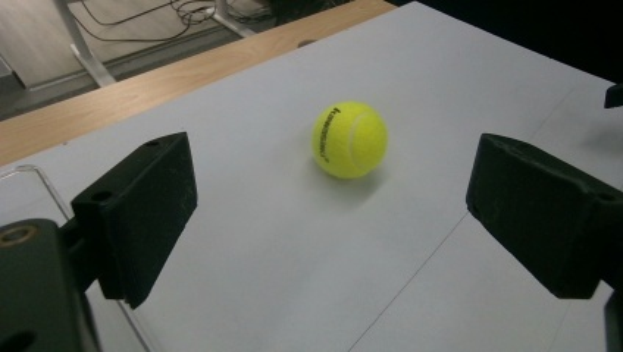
1. Depth to the tennis ball at (348,137), please. I need it in centimeters.
24.9 centimeters
2. gripper aperture needed for the tennis ball at (348,137)? I need it in centimeters.
6.2 centimeters
